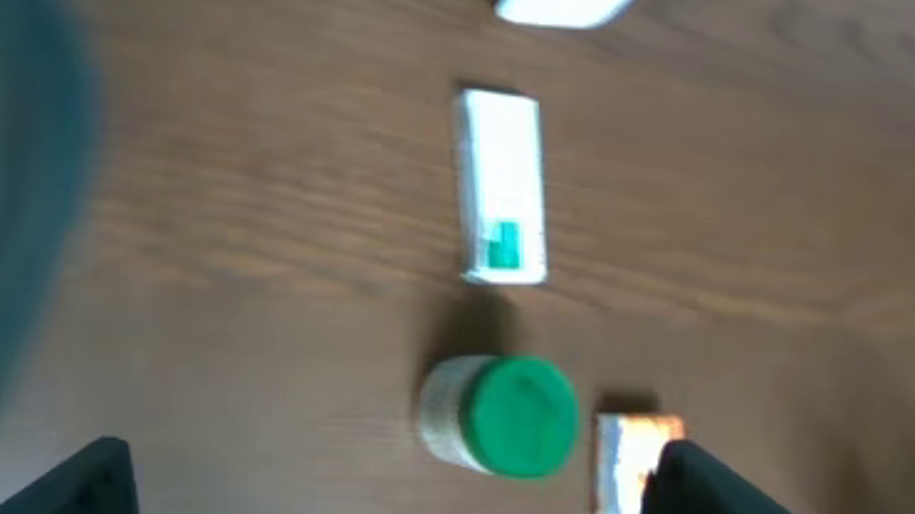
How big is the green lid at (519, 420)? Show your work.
True span ≈ 6.1 cm
Opposite edges: (519, 359), (519, 475)
Span in pixels = 475 − 359 = 116 px
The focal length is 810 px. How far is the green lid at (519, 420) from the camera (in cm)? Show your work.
Distance from the camera = focal length × true span ÷ span in pixels = 810 × 6.1 ÷ 116 = 42.6 cm
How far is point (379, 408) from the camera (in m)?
0.495
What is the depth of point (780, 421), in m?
0.604
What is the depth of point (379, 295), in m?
0.508
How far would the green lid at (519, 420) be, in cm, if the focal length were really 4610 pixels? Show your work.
Distance from the camera = focal length × true span ÷ span in pixels = 4610 × 6.1 ÷ 116 = 242.4 cm
